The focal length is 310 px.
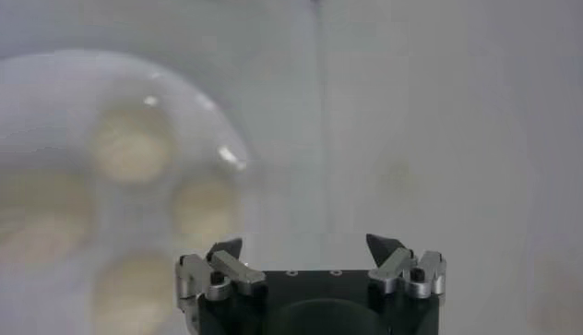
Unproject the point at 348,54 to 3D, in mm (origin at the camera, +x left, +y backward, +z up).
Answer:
(-100, -538, 198)

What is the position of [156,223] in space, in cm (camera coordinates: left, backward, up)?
(14.7, -33.0, -6.1)

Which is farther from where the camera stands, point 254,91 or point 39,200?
point 254,91

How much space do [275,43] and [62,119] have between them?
1.061 feet

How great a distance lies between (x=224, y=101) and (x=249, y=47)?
102 millimetres

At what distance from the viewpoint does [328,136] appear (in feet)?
1.845

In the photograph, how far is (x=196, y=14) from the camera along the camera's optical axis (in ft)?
1.311

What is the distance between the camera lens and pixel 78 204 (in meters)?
0.283

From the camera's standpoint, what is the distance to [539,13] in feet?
1.175

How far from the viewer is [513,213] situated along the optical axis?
36.3cm

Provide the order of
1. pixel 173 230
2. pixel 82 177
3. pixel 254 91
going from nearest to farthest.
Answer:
pixel 82 177 → pixel 173 230 → pixel 254 91

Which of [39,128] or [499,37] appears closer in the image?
[39,128]

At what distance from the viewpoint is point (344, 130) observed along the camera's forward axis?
0.537 meters

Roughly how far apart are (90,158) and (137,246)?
0.328 ft

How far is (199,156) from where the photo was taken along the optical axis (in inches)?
14.65

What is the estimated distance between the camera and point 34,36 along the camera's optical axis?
27.9cm

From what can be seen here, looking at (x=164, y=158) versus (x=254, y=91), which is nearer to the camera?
(x=164, y=158)

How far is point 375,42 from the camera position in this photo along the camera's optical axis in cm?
50.2

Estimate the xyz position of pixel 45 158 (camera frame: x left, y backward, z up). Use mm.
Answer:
(219, -269, 8)

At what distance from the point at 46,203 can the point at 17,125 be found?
7.0 centimetres

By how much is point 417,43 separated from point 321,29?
0.201m

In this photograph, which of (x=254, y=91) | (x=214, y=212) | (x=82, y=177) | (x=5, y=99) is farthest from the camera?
(x=254, y=91)

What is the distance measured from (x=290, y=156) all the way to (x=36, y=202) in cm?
31.9
